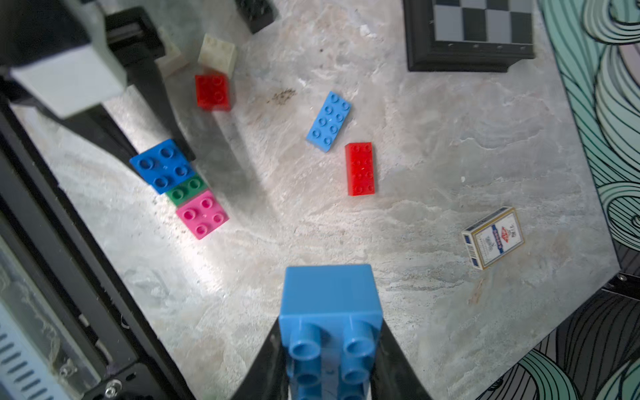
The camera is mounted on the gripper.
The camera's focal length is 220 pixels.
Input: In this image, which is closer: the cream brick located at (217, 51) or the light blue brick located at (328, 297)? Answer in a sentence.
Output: The nearer one is the light blue brick.
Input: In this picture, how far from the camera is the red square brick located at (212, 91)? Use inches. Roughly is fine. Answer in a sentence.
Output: The red square brick located at (212, 91) sits about 10 inches away.
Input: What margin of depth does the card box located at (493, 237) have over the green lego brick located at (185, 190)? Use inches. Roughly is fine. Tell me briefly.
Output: by 6 inches
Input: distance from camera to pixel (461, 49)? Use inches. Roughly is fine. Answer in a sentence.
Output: Its depth is about 11 inches.
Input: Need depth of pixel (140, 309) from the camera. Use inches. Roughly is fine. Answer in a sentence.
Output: Its depth is about 10 inches.
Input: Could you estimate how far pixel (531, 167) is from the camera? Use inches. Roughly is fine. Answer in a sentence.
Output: It's about 15 inches away.
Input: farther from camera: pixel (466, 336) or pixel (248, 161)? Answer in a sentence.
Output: Pixel (466, 336) is the farther one.
